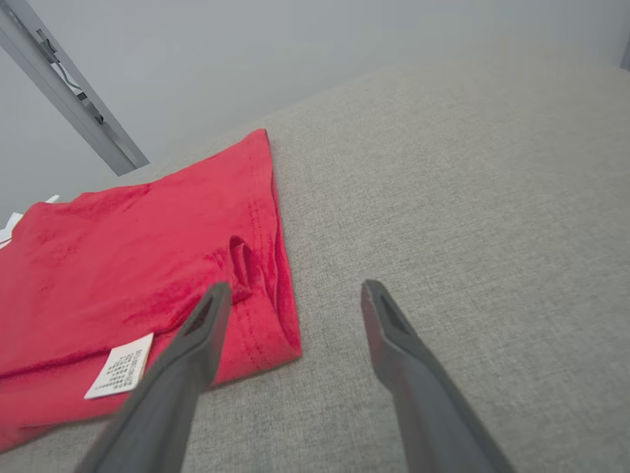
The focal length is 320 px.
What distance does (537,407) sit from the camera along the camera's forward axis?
10.6 cm

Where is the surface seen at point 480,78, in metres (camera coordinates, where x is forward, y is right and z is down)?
(0.263, 0.125, -0.120)

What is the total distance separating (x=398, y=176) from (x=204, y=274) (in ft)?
0.42

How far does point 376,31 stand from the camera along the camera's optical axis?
0.54 meters

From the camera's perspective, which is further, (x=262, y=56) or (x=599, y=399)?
(x=262, y=56)

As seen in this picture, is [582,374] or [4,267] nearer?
[582,374]

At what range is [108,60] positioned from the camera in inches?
20.04

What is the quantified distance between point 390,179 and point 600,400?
0.14m

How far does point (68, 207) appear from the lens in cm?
26.3

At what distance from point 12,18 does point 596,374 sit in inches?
29.00

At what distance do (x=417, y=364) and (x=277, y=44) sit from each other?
57.9cm

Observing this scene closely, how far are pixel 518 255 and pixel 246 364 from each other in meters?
0.13

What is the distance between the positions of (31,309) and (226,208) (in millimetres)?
153

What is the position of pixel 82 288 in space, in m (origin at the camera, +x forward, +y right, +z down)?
(0.202, -0.156, 0.034)

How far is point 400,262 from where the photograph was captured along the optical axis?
0.16 m

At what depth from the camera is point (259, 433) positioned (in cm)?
12.0

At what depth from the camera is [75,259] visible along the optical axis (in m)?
0.23

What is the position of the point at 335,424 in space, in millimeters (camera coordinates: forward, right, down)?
(117, 7, 71)

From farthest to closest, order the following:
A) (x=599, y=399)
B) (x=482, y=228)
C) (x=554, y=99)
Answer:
1. (x=554, y=99)
2. (x=482, y=228)
3. (x=599, y=399)

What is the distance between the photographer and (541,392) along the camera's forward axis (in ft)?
0.36

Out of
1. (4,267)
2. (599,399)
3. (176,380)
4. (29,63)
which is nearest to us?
(176,380)

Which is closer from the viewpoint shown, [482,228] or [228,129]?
[482,228]

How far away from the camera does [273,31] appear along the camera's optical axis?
1.716 feet
